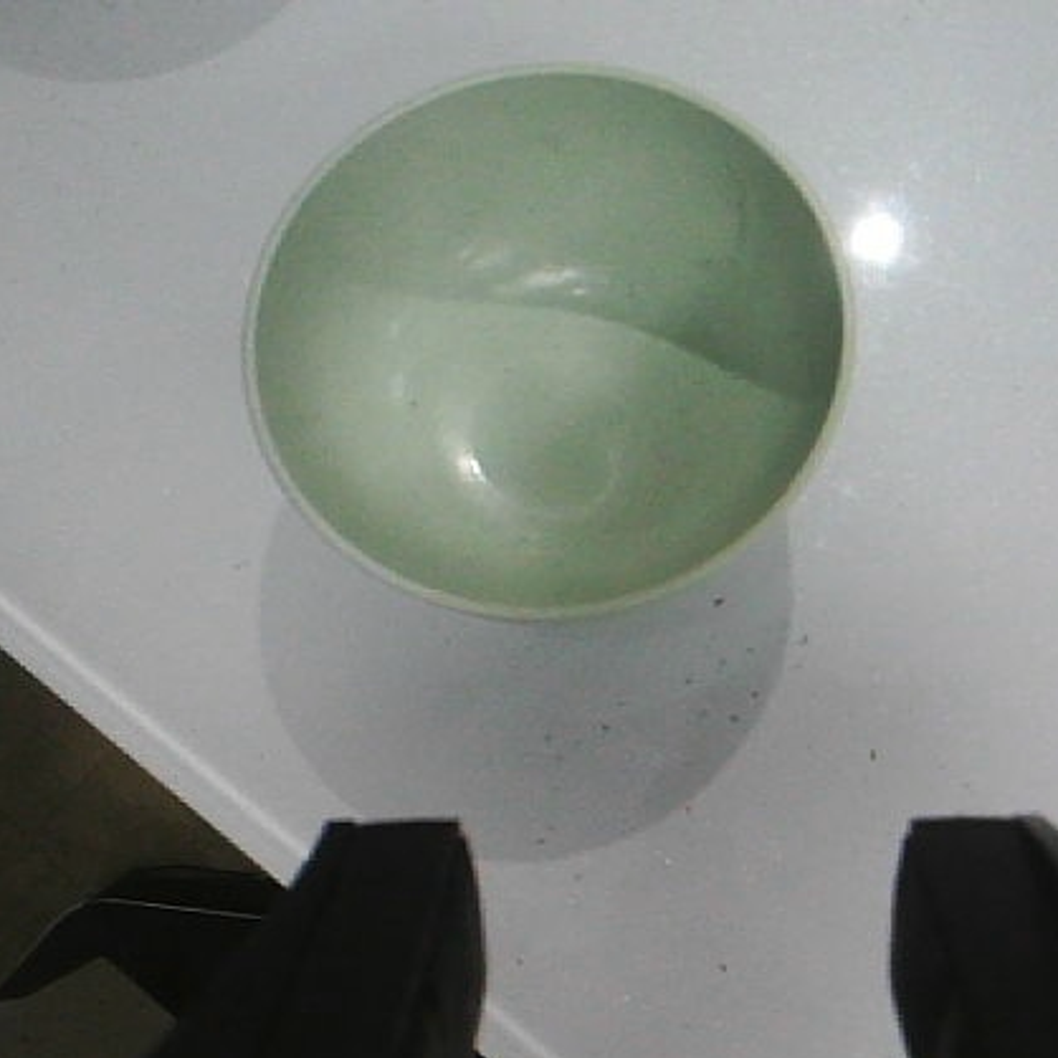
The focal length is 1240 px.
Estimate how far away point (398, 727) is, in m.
0.318
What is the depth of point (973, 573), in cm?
32.6
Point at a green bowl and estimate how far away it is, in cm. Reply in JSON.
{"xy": [545, 340], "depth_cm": 32.5}
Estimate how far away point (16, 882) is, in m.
1.128
